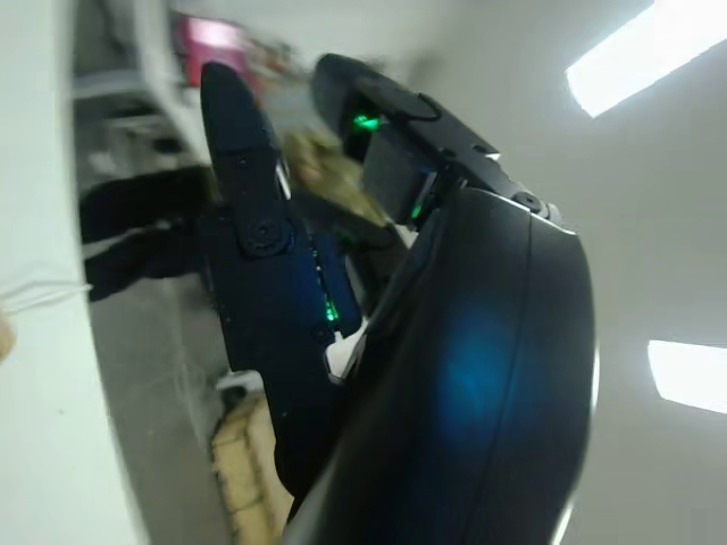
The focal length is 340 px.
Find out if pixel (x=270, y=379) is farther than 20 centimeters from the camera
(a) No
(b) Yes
(a) No
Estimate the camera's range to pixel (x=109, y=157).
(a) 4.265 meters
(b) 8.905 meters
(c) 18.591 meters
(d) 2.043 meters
(d) 2.043 meters
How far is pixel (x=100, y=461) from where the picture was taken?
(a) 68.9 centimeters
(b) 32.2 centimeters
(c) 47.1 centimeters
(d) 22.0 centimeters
(c) 47.1 centimeters
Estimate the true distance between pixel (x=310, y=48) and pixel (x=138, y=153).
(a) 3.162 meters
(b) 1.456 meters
(b) 1.456 meters
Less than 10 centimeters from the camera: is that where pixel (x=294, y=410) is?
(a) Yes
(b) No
(a) Yes
